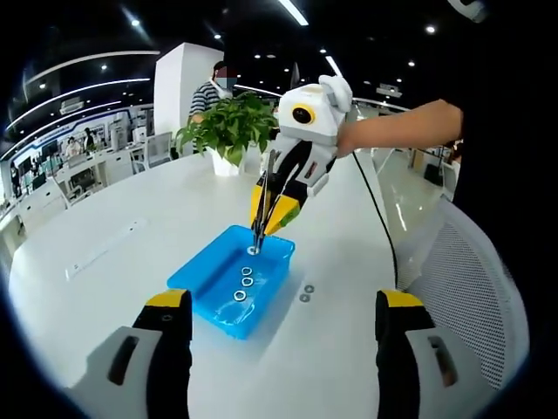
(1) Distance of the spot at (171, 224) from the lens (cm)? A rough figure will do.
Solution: 40
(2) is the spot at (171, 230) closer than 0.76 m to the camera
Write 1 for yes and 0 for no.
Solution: 1
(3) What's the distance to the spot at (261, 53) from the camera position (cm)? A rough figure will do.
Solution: 316
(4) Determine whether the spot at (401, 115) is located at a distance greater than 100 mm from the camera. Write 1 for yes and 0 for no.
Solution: 1
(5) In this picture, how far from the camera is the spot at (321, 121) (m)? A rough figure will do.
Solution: 0.18
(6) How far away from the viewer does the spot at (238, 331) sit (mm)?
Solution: 163
